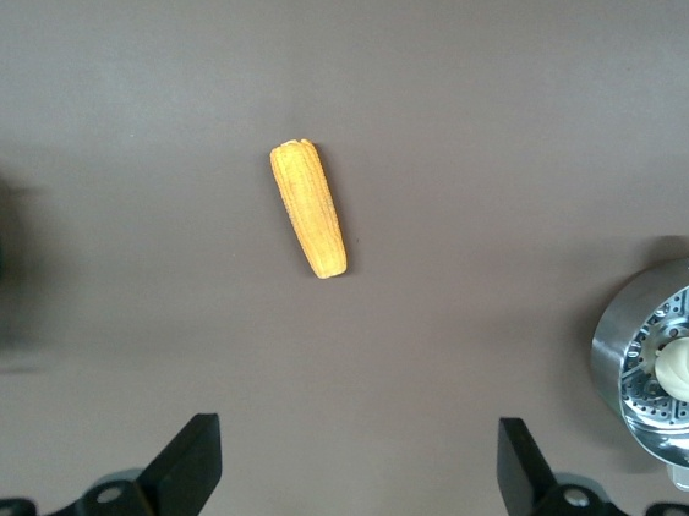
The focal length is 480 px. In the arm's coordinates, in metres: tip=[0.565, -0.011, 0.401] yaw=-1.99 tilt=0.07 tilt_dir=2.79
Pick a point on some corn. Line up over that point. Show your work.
Corn: at (309, 210)
Going straight down, the gripper lands at: (380, 245)
Error right in the picture ≈ -0.076 m
Error up in the picture ≈ 0.045 m
Picture right, in the arm's axes = (cos(yaw), sin(yaw)) = (cos(-1.99), sin(-1.99)) = (-0.407, -0.913)
Picture up, in the arm's axes = (-sin(yaw), cos(yaw)) = (0.913, -0.407)
Move = error right × picture right + error up × picture up = -0.076 × (-0.407, -0.913) + 0.045 × (0.913, -0.407) = (0.072, 0.051) m
New position = tip + move = (0.565, -0.011) + (0.072, 0.051) = (0.637, 0.040) m
Length of the move = √(0.072² + 0.051²) = 0.088 m
Lined up already (within 0.02 m)? 0.088 ≥ 0.02, so no
